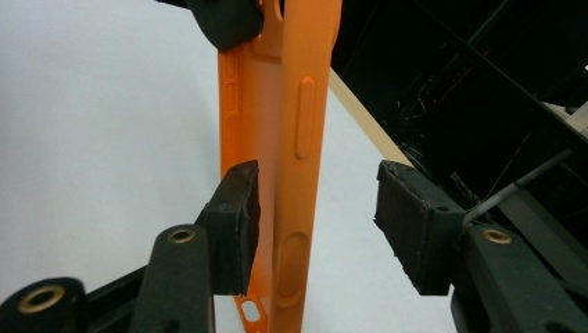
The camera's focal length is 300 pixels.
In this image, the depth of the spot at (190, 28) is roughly 44 centimetres.
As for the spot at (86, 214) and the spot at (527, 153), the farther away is the spot at (527, 153).
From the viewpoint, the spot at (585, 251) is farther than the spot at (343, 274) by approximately 98 centimetres.
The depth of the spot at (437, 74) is 176 centimetres.
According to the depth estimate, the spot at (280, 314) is 8 centimetres from the camera.
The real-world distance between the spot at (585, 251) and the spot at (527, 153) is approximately 47 centimetres.
